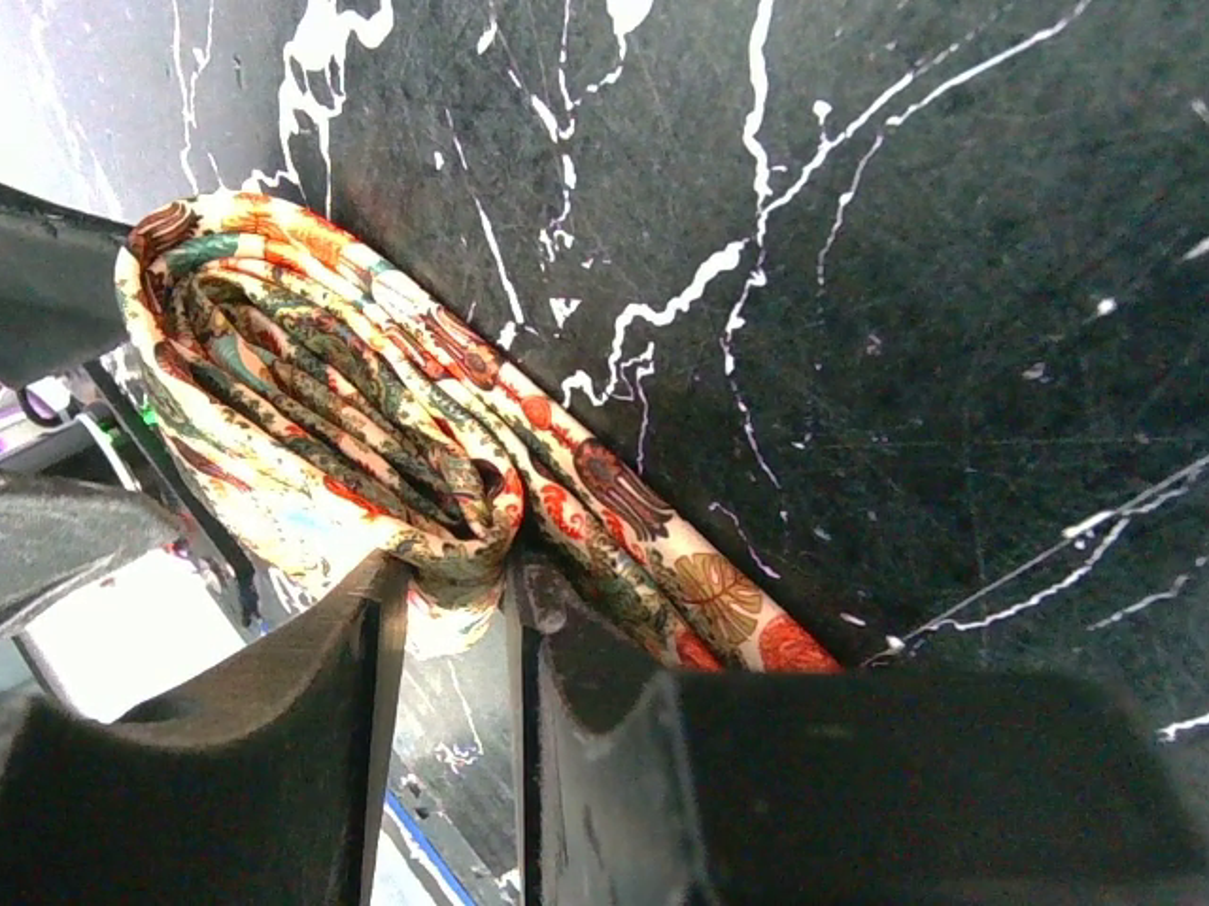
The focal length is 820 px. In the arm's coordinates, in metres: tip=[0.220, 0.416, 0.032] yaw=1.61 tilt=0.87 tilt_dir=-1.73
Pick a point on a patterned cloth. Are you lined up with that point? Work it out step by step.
Patterned cloth: pixel (363, 435)
Where the gripper would land if lowered vertically: (453, 558)
Error right in the image ≈ -0.024 m
Error up in the image ≈ 0.015 m
Image right, in the arm's axes = (cos(yaw), sin(yaw)) = (cos(1.61), sin(1.61)) = (-0.039, 0.999)
Image up, in the arm's axes = (-sin(yaw), cos(yaw)) = (-0.999, -0.039)
Move = error right × image right + error up × image up = -0.024 × (-0.039, 0.999) + 0.015 × (-0.999, -0.039) = (-0.014, -0.025) m
Goal = tip + move = (0.220, 0.416) + (-0.014, -0.025) = (0.206, 0.391) m
Distance to move = √((-0.014)² + (-0.025)²) = 0.029 m
Lined up (within 0.02 m)? 0.029 ≥ 0.02, so no
